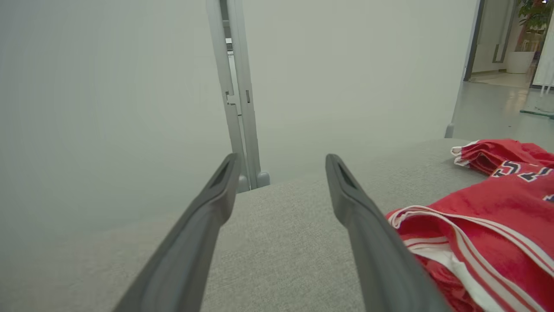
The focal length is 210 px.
Estimate the camera's range to pixel (474, 234).
=> 8.0 in.
Estimate the camera's range to pixel (94, 32).
=> 16.9 in.
Estimate the camera's range to pixel (114, 62).
=> 18.1 in.
Estimate the camera's range to pixel (99, 219).
=> 21.8 in.
Estimate the camera's range to pixel (193, 184).
=> 24.5 in.
Estimate the camera's range to pixel (424, 143).
=> 20.1 in.
